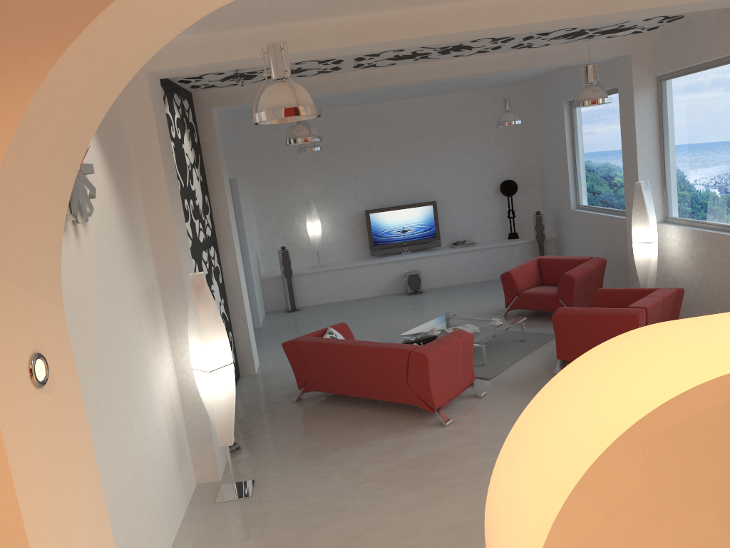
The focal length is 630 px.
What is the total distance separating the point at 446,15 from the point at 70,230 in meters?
3.11

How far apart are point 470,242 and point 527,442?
33.1 ft

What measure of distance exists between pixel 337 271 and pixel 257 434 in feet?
18.9

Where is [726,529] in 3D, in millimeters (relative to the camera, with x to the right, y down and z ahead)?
(1026, 725, 1793)

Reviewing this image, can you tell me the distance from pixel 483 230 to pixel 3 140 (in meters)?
11.2

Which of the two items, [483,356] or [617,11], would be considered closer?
[617,11]

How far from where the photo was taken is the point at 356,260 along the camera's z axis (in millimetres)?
11996

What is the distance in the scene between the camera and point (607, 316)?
20.1ft

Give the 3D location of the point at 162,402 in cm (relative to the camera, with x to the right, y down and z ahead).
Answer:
(-149, 94, 463)

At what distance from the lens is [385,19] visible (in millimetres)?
4757

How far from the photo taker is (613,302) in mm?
7014

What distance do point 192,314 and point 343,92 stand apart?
4.00 metres

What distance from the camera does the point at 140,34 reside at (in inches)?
68.8

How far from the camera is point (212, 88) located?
733 centimetres

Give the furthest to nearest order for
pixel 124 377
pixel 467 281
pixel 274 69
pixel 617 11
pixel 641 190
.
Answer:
1. pixel 467 281
2. pixel 641 190
3. pixel 617 11
4. pixel 124 377
5. pixel 274 69

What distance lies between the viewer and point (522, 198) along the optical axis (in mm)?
12232

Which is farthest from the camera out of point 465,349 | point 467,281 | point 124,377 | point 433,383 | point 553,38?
point 467,281

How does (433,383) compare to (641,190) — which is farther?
(641,190)

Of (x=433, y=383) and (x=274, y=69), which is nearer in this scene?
(x=274, y=69)

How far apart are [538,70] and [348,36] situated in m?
6.15

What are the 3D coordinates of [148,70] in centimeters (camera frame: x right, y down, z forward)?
(-161, -151, 471)

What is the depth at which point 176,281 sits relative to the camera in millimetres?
4971

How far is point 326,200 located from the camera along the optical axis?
12.0 metres
